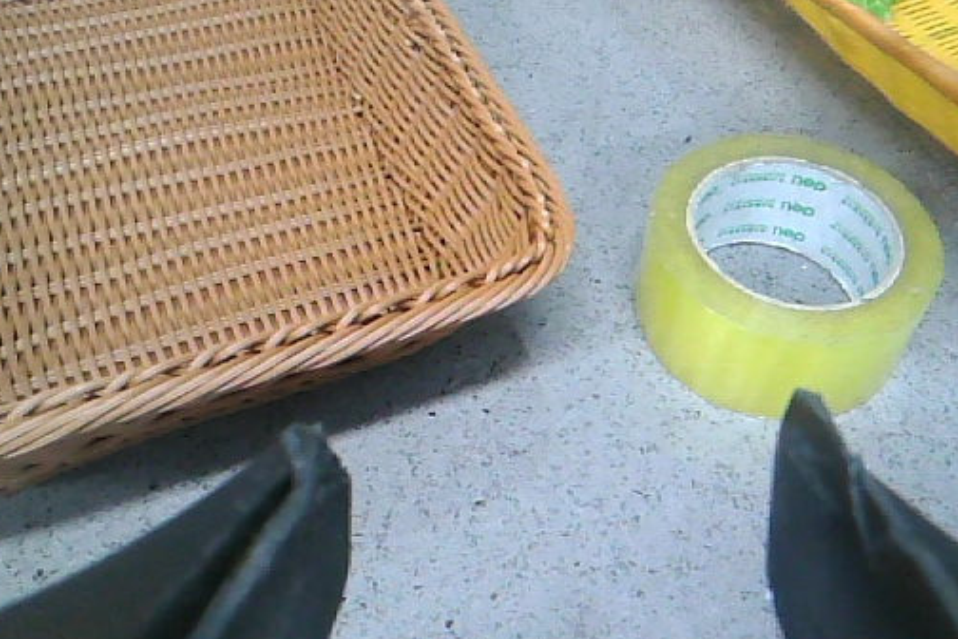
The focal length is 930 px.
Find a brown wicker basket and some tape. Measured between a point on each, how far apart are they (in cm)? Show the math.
Brown wicker basket: at (261, 175), depth ≈ 40.0 cm
Tape: at (804, 198), depth ≈ 38.9 cm
Gap in the image plane ≈ 23.0 cm
Depth gap = 40.0 - 38.9 = 1.1 cm
Distance = sqrt(gap in the image plane^2 + depth gap^2) = sqrt(23.0^2 + 1.1^2) = 23.0 cm
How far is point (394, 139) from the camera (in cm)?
40.7
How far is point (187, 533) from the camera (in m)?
0.083
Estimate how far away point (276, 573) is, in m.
0.087
